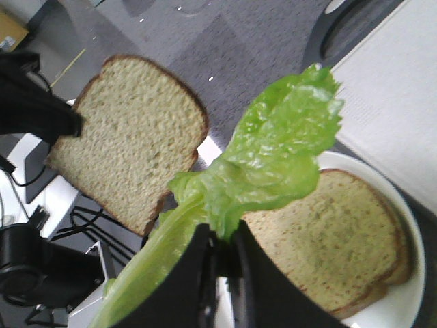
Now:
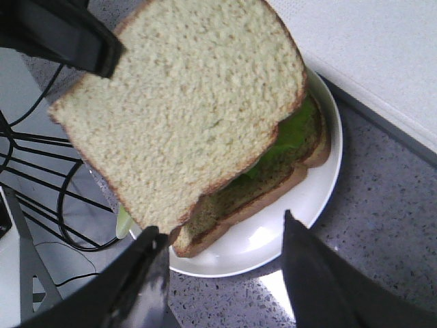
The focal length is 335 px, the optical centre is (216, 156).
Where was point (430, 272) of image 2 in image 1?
out of view
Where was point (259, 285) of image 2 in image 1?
out of view
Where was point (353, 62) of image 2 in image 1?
[432, 177]
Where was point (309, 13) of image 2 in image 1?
[385, 120]
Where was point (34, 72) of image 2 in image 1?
hidden
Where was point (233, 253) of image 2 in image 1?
out of view
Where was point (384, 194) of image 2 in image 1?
out of view
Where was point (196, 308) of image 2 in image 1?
out of view
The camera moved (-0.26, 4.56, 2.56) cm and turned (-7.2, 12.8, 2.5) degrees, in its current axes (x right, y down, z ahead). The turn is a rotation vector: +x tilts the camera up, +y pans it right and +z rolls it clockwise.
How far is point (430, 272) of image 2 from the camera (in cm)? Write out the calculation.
Same point in image 1: out of view, so can't triangulate
Depth by eye ≈ 19.1 cm
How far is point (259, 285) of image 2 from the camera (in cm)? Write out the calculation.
Same point in image 1: out of view, so can't triangulate
Depth by eye ≈ 22.6 cm
